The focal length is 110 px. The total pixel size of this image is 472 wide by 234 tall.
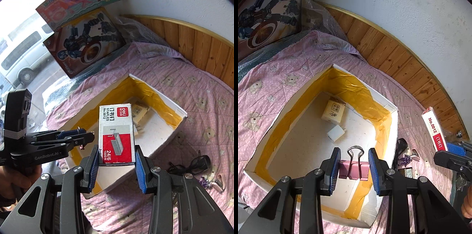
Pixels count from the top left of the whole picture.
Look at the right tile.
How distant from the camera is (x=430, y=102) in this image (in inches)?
23.88

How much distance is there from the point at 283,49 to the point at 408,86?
68.7cm

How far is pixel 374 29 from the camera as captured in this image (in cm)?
43.2

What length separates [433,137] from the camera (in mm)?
144

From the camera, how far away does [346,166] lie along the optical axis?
0.330 feet

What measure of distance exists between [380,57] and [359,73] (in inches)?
7.22

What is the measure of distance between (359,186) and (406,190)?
0.217 meters

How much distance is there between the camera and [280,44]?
335 mm

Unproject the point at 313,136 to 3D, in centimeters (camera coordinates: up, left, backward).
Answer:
(-4.9, 10.6, -26.7)

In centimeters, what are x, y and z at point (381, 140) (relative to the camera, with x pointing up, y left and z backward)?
(-6.3, -6.9, -28.2)

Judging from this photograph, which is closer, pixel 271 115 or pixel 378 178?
pixel 378 178

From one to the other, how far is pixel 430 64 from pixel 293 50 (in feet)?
2.227

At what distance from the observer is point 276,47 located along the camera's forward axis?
318 millimetres

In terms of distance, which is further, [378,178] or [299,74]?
[299,74]

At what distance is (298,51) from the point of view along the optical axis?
378 millimetres

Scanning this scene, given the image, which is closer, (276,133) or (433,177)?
(276,133)

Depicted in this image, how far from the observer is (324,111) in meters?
0.290
